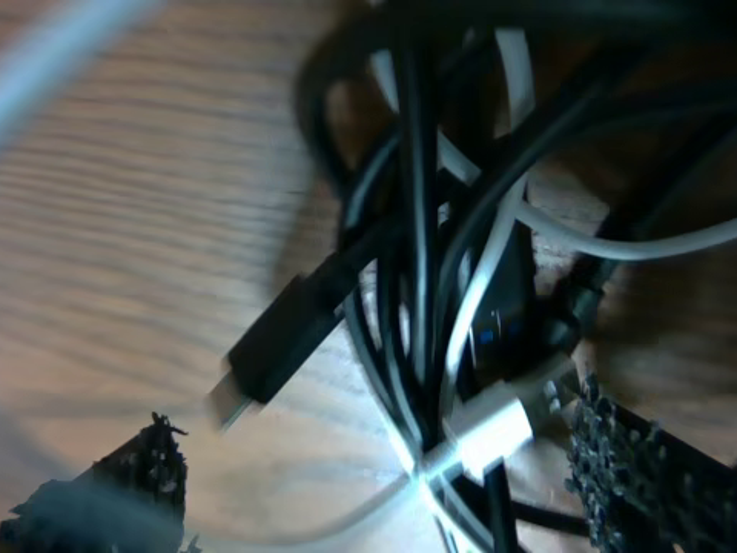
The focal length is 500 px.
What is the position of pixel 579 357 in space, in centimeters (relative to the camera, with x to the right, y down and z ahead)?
(4.4, 1.7, 10.4)

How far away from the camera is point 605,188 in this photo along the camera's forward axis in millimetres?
87

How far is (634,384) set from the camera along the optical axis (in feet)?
0.342

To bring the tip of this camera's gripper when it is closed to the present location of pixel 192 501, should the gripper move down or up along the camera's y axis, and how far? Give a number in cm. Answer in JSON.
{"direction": "down", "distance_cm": 4.4}

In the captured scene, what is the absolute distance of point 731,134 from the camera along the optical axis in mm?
77

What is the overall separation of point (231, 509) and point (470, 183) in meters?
0.142

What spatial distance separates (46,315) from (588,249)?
14.6 centimetres

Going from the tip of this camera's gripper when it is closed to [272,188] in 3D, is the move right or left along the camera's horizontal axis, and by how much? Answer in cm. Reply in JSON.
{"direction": "left", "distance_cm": 1.8}

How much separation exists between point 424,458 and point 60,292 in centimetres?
11.0

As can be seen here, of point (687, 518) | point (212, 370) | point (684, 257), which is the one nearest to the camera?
point (687, 518)

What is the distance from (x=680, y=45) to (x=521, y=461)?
0.094m

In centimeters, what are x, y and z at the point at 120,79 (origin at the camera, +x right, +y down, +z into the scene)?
(-5.1, -4.1, 10.1)

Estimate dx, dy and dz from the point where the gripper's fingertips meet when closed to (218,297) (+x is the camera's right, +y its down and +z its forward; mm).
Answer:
(-35, -29, 28)

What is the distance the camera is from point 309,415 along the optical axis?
135mm

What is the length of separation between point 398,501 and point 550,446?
1.93 inches

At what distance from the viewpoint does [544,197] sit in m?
0.090

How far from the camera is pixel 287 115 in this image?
0.313 feet

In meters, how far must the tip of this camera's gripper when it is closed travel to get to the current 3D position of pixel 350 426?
0.038

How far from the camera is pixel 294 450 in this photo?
14.4cm

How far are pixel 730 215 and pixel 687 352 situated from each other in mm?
29

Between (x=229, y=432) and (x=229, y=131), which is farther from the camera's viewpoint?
(x=229, y=432)

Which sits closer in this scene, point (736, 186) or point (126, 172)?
point (736, 186)

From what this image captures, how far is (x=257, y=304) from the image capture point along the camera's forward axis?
0.121 metres

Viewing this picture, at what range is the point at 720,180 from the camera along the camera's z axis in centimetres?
8.2

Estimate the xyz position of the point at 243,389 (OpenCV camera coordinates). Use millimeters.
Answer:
(-20, 18, 79)

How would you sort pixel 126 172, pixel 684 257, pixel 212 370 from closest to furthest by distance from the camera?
pixel 684 257
pixel 126 172
pixel 212 370
